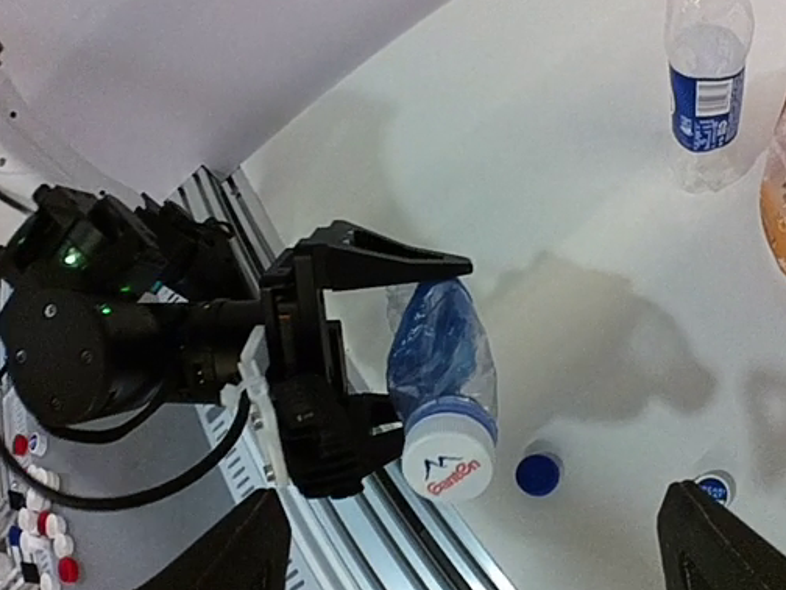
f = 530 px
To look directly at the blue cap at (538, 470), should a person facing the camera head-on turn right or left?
Left
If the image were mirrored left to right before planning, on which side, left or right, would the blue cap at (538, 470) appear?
Left
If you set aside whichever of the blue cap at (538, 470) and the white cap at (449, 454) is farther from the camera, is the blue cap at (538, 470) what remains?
No
